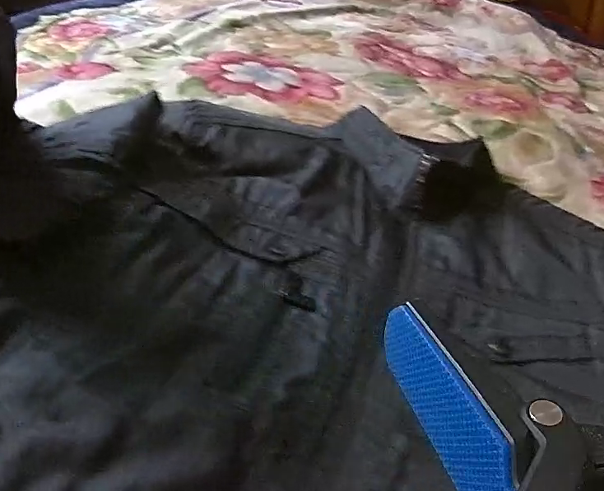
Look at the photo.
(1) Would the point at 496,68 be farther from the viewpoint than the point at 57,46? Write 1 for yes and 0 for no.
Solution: 1
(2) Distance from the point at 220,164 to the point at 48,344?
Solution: around 205 mm
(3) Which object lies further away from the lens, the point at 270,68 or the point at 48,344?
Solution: the point at 270,68
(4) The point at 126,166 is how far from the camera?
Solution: around 361 mm
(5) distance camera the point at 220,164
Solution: around 396 mm
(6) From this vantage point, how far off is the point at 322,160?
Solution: around 443 mm
